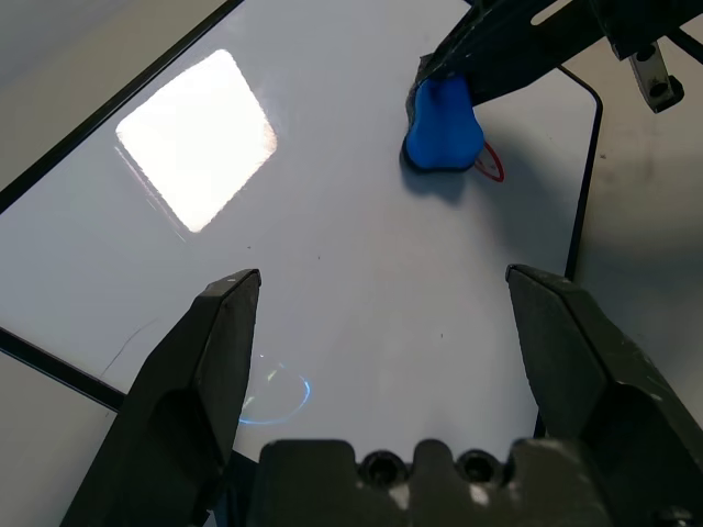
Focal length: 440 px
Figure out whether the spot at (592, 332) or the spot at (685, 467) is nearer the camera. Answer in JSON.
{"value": "spot at (685, 467)"}
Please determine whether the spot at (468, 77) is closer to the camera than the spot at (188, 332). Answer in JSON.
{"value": false}
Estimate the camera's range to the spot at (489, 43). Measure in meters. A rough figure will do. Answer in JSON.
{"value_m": 0.20}
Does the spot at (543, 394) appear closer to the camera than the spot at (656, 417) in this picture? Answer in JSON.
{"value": false}
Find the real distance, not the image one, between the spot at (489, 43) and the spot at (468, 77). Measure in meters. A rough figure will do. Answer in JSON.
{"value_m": 0.02}
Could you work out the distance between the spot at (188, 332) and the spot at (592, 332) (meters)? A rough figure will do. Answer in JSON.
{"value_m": 0.08}
